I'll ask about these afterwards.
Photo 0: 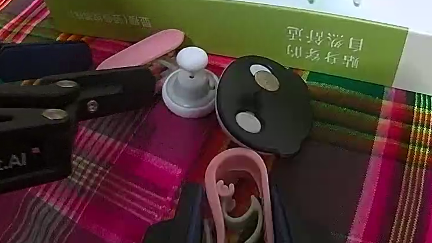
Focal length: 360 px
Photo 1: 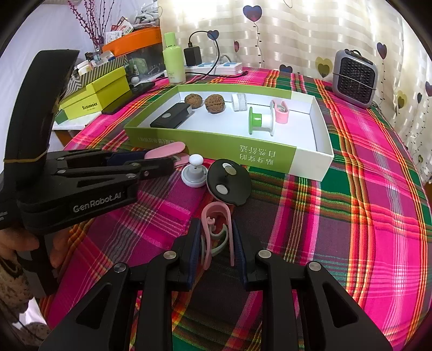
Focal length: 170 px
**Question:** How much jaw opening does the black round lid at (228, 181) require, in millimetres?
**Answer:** 39 millimetres, roughly.

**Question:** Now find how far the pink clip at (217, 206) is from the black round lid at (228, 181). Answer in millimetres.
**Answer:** I'd say 25 millimetres.

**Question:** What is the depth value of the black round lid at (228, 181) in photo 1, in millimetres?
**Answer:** 135 millimetres.

